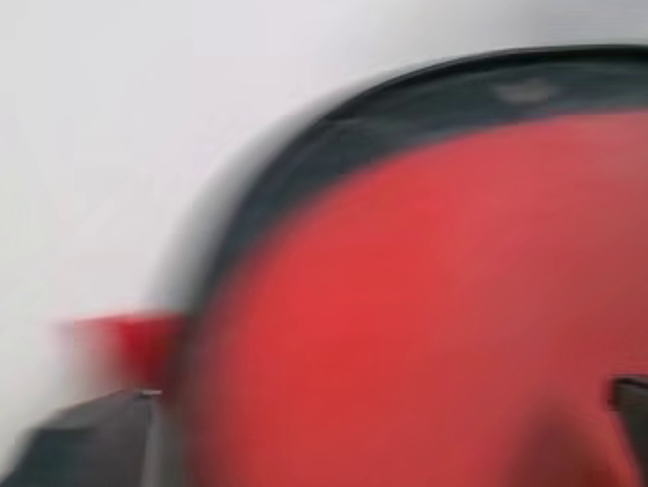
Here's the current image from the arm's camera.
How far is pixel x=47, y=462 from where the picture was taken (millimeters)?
71 mm.
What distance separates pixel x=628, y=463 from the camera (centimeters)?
10 cm.
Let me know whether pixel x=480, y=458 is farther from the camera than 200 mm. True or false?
False.
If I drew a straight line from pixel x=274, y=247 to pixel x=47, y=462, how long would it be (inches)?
3 in.
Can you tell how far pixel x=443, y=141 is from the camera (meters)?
0.15 m.
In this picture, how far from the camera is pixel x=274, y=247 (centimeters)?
13 cm.
